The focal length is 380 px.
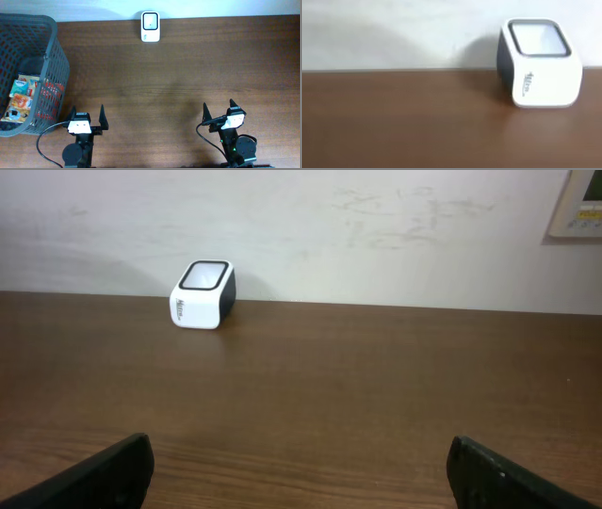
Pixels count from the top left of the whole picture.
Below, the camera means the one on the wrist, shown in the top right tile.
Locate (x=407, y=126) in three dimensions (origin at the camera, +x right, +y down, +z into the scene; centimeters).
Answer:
(-5.7, 5.3, 47.1)

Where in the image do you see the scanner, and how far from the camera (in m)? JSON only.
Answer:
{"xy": [540, 62], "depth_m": 0.530}

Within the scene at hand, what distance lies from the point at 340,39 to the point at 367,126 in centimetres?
20.0

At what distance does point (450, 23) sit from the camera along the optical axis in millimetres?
622

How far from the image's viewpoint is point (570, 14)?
0.66 m

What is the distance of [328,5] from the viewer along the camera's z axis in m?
0.57

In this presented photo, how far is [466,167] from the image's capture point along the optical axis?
0.41 metres

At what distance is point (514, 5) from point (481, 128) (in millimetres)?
237

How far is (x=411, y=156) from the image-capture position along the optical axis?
413 mm

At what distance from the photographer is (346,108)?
49.6 cm

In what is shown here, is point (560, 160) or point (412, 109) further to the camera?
point (412, 109)

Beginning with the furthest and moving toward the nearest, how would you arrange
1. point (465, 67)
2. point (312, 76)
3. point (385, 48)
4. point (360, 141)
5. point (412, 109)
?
point (465, 67) > point (385, 48) > point (312, 76) > point (412, 109) > point (360, 141)

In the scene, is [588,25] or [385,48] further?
[588,25]

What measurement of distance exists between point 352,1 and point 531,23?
0.27m

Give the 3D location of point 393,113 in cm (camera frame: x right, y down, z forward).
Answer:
(-7.8, 3.9, 49.5)

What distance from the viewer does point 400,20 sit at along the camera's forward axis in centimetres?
60.2

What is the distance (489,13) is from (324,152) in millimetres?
355

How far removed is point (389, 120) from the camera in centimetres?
47.8
